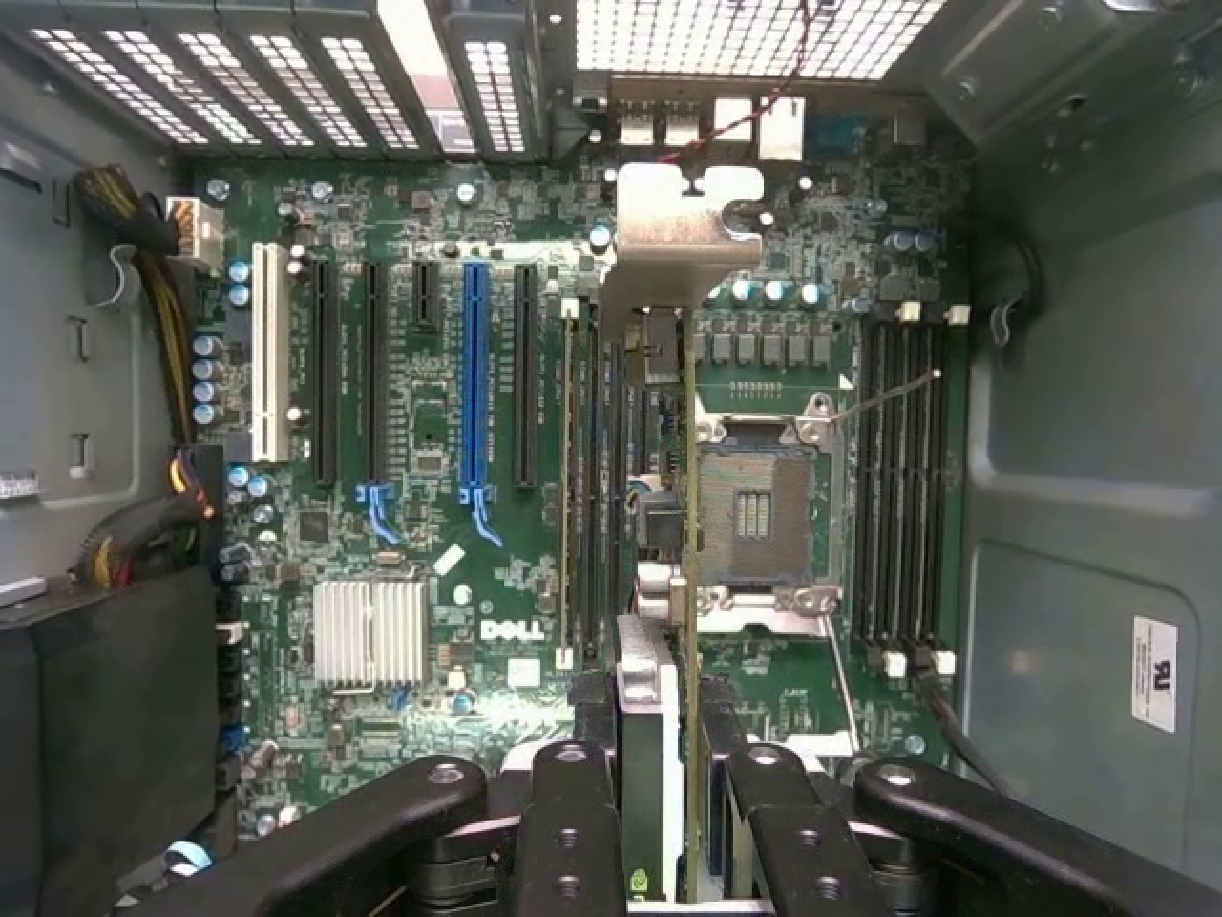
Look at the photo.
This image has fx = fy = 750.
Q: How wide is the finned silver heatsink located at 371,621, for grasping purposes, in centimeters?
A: It's about 4.6 centimeters across.
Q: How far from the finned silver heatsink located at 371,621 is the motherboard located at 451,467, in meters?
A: It's about 0.071 meters.
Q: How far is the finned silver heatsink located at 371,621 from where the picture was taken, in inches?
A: It's 12.1 inches away.
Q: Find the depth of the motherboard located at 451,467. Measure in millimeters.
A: 311 millimeters.
